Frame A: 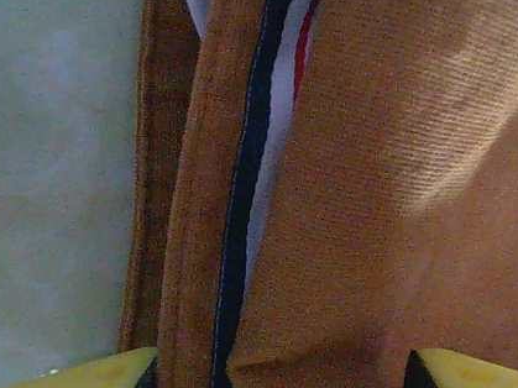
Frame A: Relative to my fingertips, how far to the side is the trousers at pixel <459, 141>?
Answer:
Right 31 millimetres.
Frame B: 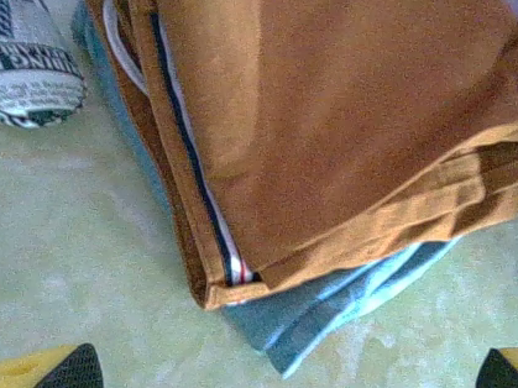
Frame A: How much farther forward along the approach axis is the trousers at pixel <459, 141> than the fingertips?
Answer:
~14 millimetres.
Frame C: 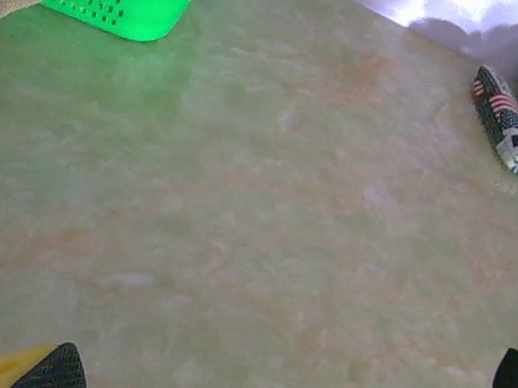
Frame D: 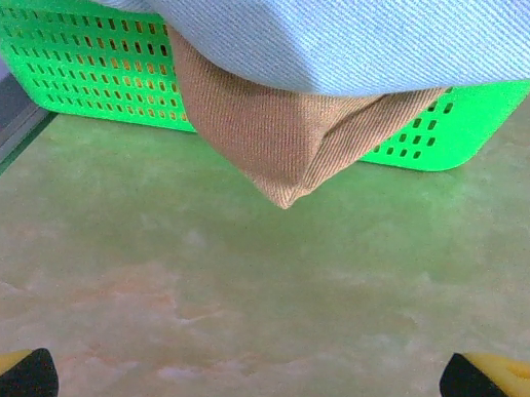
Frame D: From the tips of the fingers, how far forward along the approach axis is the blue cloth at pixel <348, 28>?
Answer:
~62 millimetres.
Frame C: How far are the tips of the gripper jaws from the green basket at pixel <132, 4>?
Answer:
~317 millimetres.
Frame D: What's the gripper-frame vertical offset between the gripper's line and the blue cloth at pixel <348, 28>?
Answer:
Up 65 millimetres.
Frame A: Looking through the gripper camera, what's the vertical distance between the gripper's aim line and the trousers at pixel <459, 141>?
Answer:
Up 37 millimetres.
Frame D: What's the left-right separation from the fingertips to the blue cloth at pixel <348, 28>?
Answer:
Right 28 millimetres.
